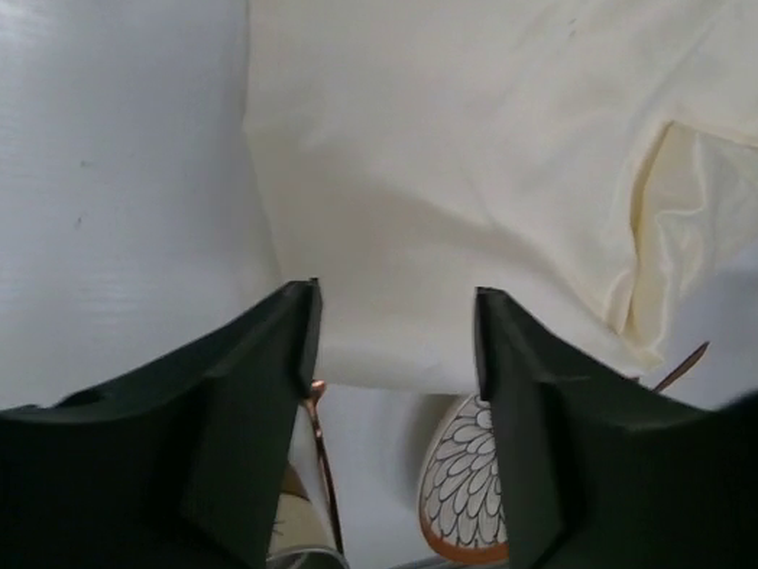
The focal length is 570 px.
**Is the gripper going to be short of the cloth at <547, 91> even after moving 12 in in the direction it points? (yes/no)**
No.

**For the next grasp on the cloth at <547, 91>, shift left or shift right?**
right

